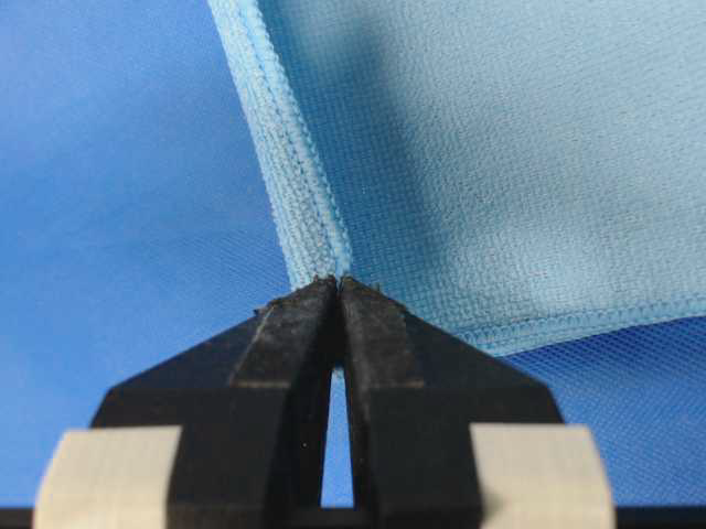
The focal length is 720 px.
Q: In this picture, how far from the camera is pixel [629, 43]? [inches] No need to be exact. Leave out the unit.
A: 7
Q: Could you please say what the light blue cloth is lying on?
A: A darker blue fabric surface
Q: What's the depth of the towel at [496, 143] in this frame? [inches] No need to be exact. Leave out the unit.
A: 7
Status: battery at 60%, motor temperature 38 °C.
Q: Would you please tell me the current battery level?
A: The battery level is 60%.
Q: Determine the distance from the towel at [496, 143] to pixel [110, 24]. [inches] No need to be exact. Leave out the unit.
A: 5
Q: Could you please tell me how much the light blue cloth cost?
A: I'm sorry, but the photo can't tell me the cloth's price.
Q: how far away is pixel [545, 137] from the camera in this shot
[inches] No need to be exact. Leave out the unit.
A: 7
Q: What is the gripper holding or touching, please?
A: The corner of a light blue cloth
